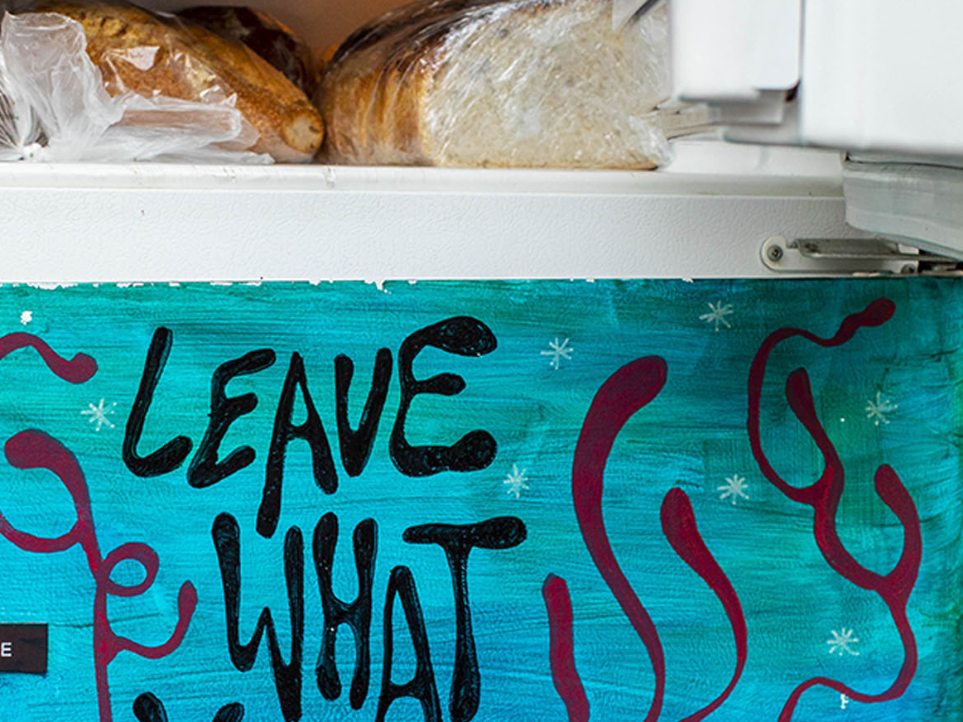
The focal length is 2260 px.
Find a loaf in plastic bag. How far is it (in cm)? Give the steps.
Position in the image: (499, 80)
Edge pixels: (317, 97), (665, 72)
Apparent span = sqrt((665 - 317)^2 + (97 - 72)^2) = 349 px
Physical span ≈ 16.8 cm
Depth = focal length * physical span / apparent span = 2260 * 16.8 / 349 = 108.8 cm
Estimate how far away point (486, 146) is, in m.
1.083
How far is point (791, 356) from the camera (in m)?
1.036
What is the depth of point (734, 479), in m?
1.032
